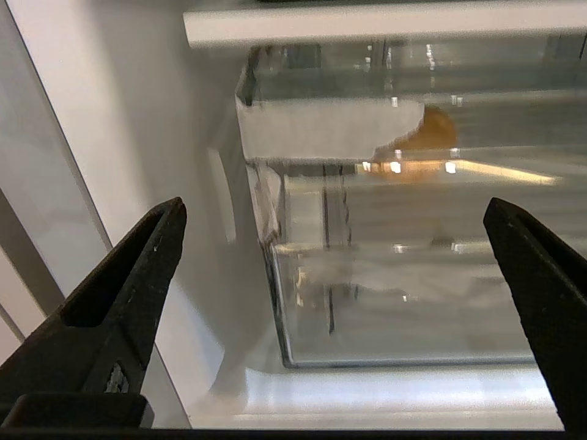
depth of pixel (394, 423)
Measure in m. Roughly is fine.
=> About 0.21 m
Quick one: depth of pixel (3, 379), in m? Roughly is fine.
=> About 0.07 m
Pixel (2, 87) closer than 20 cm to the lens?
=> Yes
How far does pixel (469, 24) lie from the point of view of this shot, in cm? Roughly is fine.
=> About 11 cm
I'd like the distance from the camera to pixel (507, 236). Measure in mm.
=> About 108 mm
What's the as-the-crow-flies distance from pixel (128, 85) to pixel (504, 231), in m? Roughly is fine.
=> About 0.11 m
